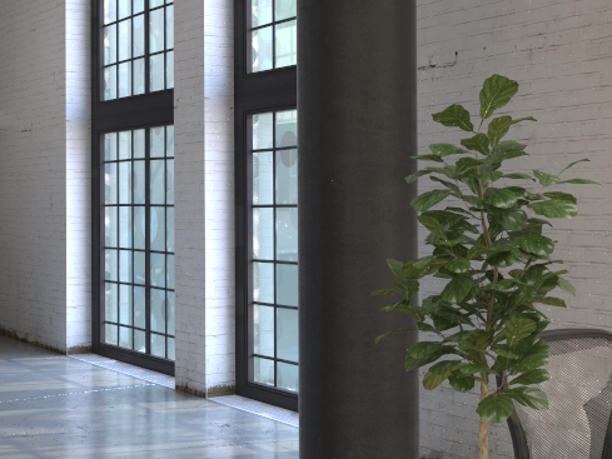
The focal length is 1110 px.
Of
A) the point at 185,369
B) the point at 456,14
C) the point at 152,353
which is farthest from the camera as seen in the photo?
the point at 152,353

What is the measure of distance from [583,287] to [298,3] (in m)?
1.94

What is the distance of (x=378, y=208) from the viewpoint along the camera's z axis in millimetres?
4630

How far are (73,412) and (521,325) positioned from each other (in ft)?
21.1

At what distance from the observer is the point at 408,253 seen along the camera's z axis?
472cm

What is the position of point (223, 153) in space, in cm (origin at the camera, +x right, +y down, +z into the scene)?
(-64, -60, 881)

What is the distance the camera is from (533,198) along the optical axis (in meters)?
2.56

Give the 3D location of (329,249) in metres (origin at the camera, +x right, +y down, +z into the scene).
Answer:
(0.10, 0.08, 4.66)

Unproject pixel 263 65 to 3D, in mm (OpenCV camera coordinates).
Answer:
(-324, -1262, 8565)

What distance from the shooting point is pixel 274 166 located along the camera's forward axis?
27.7 feet

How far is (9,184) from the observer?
12.8 m

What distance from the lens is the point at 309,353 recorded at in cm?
475

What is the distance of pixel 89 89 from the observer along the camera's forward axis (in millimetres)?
11398

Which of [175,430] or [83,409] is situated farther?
[83,409]

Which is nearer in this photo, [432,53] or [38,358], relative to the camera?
[432,53]

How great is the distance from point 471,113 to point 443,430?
1795 millimetres

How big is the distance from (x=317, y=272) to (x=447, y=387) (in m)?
1.84

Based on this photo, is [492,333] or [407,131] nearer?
[492,333]

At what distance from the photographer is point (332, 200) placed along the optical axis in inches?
183

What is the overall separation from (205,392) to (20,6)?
570 cm

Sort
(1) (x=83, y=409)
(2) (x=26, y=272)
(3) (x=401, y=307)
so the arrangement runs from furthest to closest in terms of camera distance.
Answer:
(2) (x=26, y=272) > (1) (x=83, y=409) > (3) (x=401, y=307)

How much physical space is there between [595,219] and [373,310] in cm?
131

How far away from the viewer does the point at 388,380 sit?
4.66 metres
